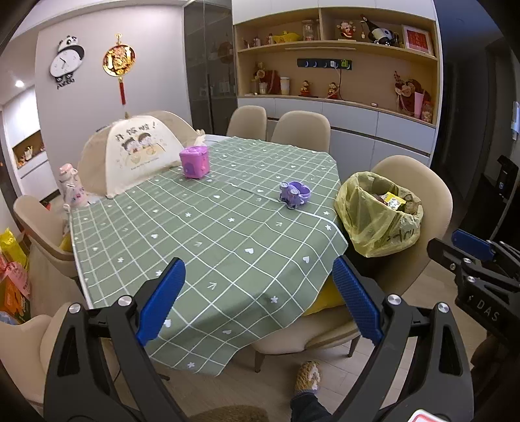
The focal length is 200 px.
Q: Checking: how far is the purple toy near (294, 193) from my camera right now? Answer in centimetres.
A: ~44.8 cm
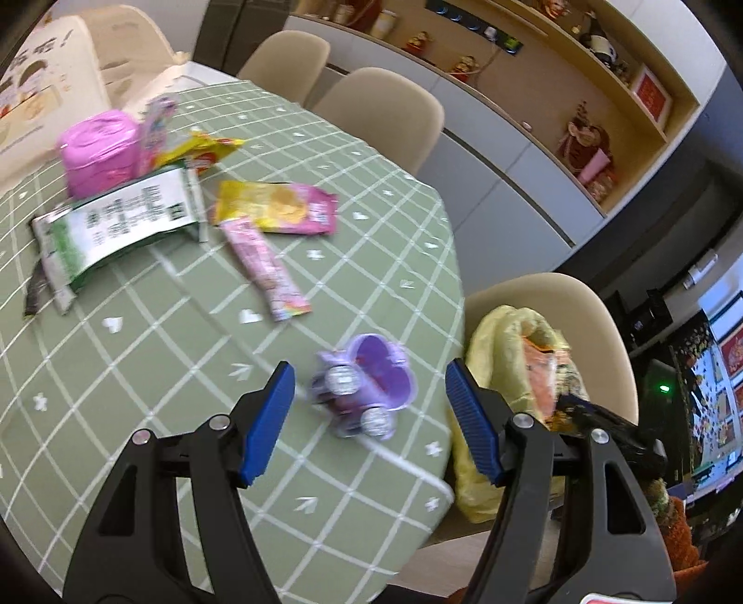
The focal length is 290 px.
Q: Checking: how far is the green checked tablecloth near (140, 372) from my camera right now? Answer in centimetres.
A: ~15.0 cm
